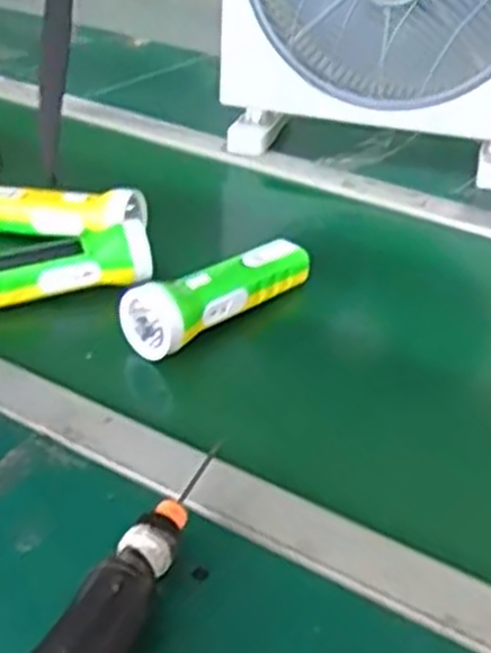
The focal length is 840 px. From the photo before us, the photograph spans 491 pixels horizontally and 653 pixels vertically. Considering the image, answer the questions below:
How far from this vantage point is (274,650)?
0.435 metres

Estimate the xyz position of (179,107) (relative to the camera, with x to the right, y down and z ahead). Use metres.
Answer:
(-0.102, -0.340, 1.300)

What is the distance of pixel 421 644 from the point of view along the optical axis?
0.438 metres

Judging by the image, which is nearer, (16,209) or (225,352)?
(225,352)

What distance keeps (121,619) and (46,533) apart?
106mm

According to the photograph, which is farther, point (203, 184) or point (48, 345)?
point (203, 184)

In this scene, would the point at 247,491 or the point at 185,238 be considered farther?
the point at 185,238

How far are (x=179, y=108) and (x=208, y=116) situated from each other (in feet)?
0.153

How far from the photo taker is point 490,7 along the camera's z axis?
848mm

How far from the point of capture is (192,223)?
1079 millimetres

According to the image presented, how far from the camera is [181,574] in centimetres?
47.3

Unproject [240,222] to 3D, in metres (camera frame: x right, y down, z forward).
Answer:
(-0.006, -0.132, 1.062)

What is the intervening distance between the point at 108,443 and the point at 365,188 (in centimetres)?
45.1

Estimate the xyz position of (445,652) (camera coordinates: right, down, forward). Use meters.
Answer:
(0.101, 0.164, 0.432)

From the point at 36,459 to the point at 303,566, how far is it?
18.4 cm

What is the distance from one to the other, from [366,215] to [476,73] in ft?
0.740

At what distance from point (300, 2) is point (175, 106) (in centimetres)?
42.4

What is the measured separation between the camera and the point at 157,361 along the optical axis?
2.110 ft

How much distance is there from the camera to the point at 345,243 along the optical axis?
1057 mm

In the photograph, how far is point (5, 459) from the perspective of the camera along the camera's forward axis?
550 mm

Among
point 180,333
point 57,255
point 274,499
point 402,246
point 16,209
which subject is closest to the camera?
point 274,499

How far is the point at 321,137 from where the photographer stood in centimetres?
103.5

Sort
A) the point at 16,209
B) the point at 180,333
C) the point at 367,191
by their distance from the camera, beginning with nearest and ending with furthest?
the point at 180,333
the point at 16,209
the point at 367,191
